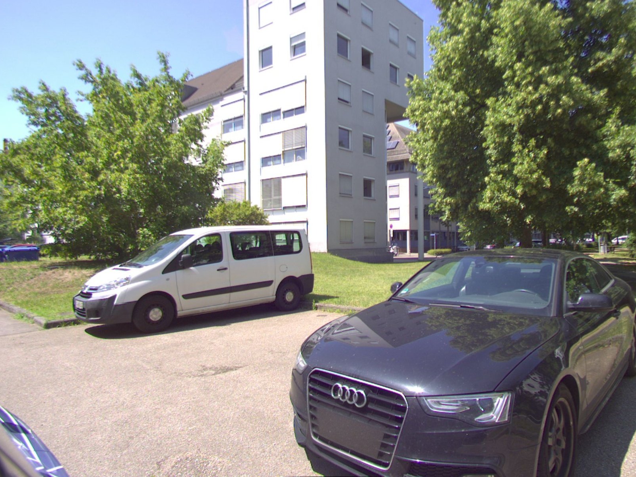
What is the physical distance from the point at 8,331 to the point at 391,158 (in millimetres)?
49149

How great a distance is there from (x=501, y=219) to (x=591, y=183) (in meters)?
3.82

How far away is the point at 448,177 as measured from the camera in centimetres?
1182

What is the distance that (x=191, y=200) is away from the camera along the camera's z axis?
15.1 m

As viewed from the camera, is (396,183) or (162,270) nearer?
(162,270)

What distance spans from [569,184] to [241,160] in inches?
943

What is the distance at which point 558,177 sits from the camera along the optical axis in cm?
997

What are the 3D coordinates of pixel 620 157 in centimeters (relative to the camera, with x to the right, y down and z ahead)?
(712, -186, 899)

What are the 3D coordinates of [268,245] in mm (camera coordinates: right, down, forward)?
(-1312, 186, 10624)

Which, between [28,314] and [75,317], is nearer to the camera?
[75,317]

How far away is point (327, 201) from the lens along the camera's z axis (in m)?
25.4

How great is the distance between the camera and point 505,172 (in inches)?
428

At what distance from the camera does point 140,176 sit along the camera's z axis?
13770 mm

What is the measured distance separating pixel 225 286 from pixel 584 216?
30.8ft

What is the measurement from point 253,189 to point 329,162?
6.74 m

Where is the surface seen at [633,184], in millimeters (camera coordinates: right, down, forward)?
(8311, -1393, 10076)

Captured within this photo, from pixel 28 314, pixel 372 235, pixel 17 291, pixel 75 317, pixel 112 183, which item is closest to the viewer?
pixel 75 317

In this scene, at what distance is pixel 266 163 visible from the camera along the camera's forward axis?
1157 inches

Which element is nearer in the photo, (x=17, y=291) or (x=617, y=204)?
(x=617, y=204)

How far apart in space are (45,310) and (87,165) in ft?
23.1

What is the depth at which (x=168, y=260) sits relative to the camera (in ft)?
23.9

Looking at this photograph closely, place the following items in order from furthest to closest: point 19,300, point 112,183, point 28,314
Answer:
1. point 112,183
2. point 19,300
3. point 28,314

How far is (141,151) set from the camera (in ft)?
47.6
